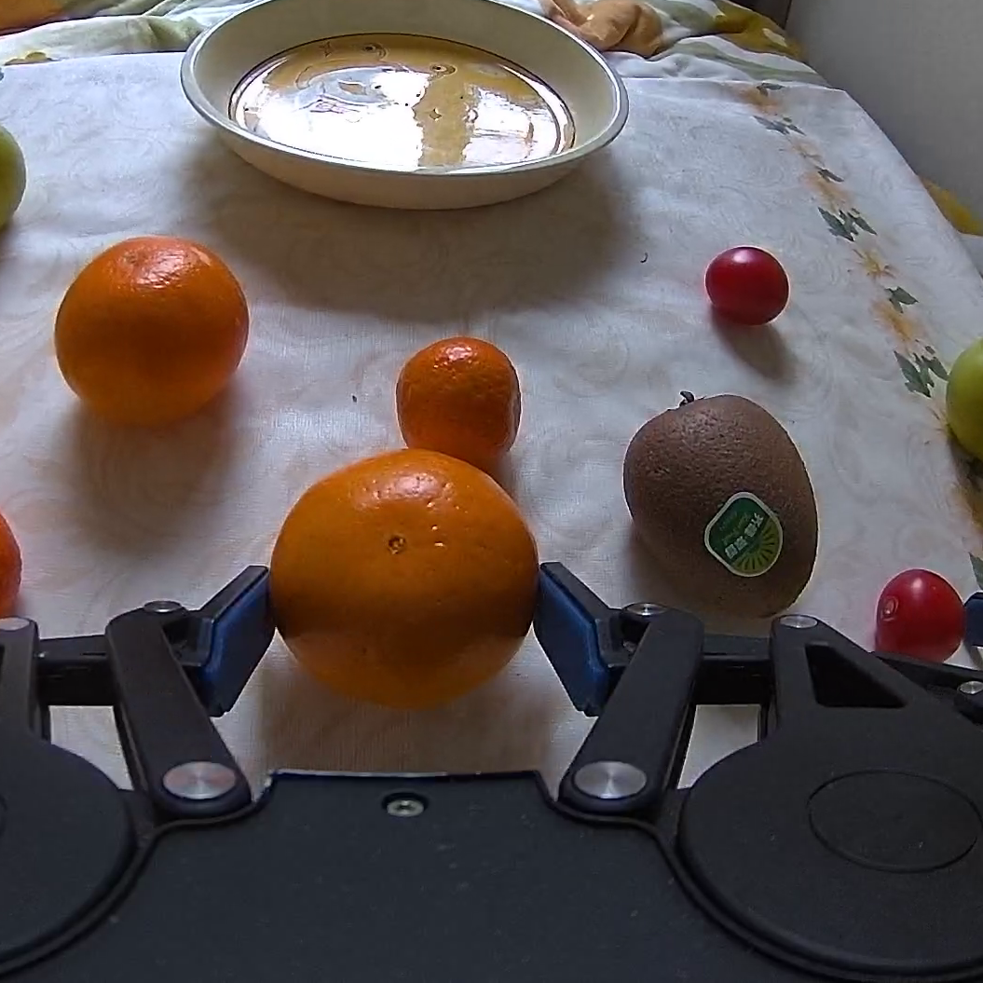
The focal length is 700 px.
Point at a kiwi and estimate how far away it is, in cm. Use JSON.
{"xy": [718, 493], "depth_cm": 15.9}
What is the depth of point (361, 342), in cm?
22.4
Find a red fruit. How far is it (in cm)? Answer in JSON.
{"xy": [920, 610], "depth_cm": 15.9}
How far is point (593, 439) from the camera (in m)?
0.210
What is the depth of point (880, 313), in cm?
26.5
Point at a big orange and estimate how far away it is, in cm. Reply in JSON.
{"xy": [402, 568], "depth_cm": 12.4}
